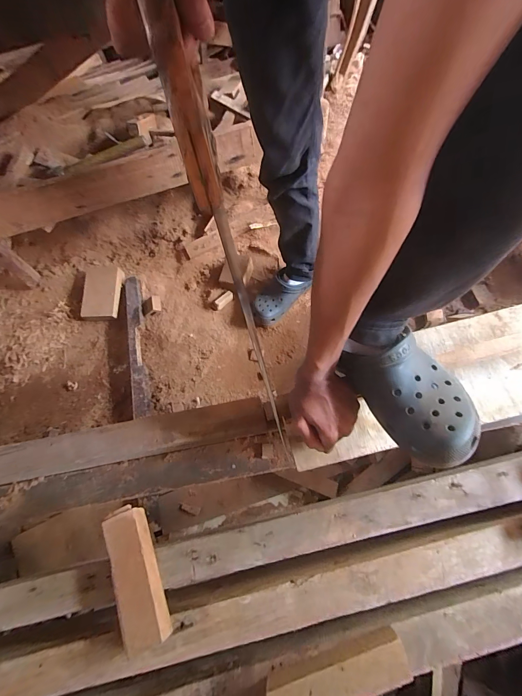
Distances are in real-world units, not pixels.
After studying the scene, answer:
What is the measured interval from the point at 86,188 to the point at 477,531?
1.164m

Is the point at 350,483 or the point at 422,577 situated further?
the point at 350,483

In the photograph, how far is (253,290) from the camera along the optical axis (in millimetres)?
1113

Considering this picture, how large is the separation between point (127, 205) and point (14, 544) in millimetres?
1188

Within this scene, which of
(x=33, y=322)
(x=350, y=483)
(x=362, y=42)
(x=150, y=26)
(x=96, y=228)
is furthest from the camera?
(x=362, y=42)

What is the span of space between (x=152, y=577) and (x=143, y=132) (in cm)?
116.7

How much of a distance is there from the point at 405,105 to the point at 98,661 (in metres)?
0.662

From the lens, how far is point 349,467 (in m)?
0.842

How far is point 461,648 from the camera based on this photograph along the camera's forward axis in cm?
39.2

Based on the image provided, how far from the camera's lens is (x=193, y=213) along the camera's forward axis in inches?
49.89

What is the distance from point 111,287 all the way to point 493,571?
1.189 meters

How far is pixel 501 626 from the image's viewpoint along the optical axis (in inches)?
15.54

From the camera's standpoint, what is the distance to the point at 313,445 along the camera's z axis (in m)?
0.434

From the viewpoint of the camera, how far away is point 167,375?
1.014 m

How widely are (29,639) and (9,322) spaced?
104.3cm

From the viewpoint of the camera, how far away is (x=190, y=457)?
60.0 cm

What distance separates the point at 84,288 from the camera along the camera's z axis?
3.665 ft

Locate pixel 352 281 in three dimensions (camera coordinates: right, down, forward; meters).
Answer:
(0.076, -0.055, 0.262)

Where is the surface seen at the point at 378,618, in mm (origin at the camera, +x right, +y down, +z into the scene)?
(154, 356, 416)

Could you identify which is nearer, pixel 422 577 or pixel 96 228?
pixel 422 577

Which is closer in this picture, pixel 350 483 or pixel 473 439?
pixel 473 439

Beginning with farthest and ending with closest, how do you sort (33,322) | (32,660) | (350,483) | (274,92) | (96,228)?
1. (96,228)
2. (33,322)
3. (350,483)
4. (274,92)
5. (32,660)

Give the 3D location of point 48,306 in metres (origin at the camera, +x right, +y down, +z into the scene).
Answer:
(-0.760, -0.149, 1.134)
